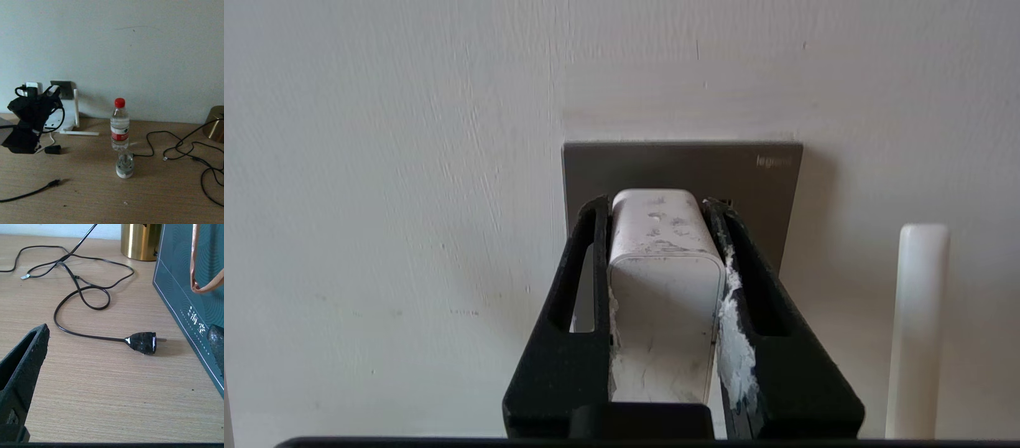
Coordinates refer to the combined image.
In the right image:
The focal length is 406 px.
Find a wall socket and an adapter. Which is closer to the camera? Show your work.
Wall socket: at (758, 180), depth ≈ 14.7 cm
Adapter: at (666, 261), depth ≈ 9.0 cm
Compare the depths: 9.0 < 14.7
Answer: adapter
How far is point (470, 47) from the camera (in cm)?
13.5
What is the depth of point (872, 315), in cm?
18.0
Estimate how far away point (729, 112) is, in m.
0.143
